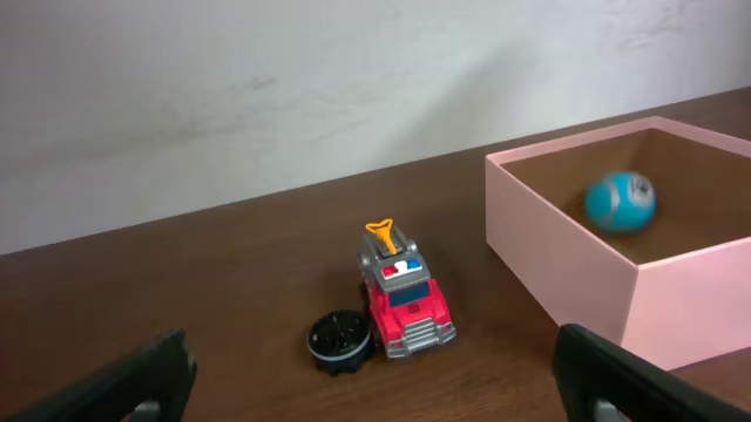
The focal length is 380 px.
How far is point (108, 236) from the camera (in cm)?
58.0
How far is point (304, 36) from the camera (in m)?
0.531
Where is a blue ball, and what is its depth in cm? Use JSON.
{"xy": [618, 204], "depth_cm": 35.9}
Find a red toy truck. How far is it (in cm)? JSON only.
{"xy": [403, 297], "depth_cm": 28.6}
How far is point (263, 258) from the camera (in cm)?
45.8
